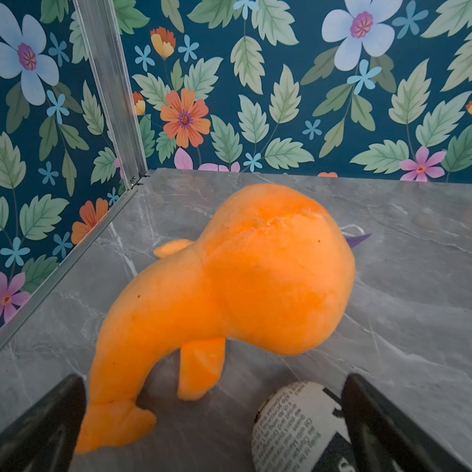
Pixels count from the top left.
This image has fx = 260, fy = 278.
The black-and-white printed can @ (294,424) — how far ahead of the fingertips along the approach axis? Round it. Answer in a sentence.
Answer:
In the pointing direction, the distance still to close between the jaws and the black-and-white printed can @ (294,424) is 2 cm.
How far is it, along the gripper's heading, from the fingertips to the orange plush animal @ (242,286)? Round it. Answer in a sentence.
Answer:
Counting only the direction the gripper points, the orange plush animal @ (242,286) is ahead of the jaw tips by 7 cm.
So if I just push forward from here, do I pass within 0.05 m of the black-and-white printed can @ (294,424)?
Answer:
nope
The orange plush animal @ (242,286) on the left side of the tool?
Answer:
nope
